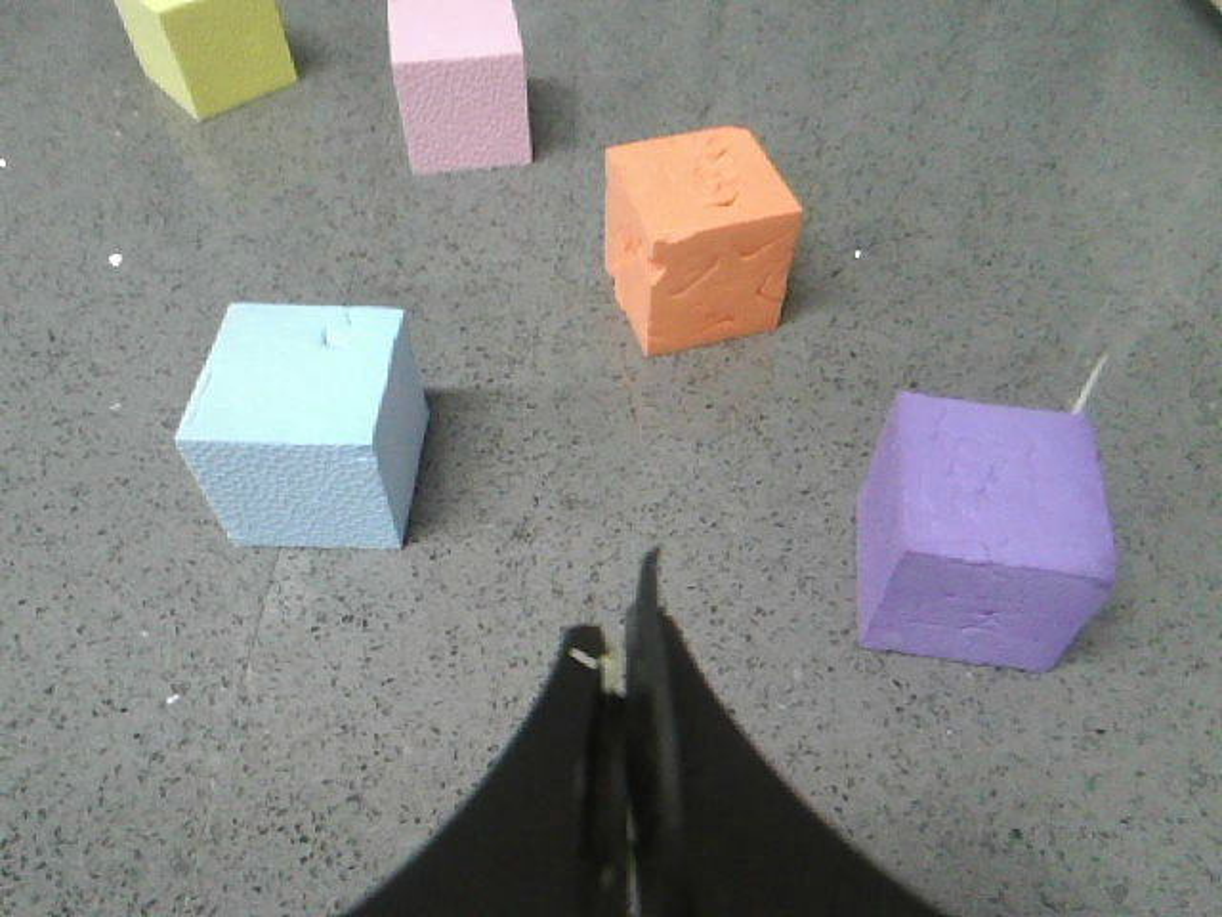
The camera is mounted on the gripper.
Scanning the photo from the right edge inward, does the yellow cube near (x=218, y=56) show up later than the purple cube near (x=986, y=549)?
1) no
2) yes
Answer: 2)
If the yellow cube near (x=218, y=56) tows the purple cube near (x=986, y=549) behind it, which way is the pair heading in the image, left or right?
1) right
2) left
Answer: 2)
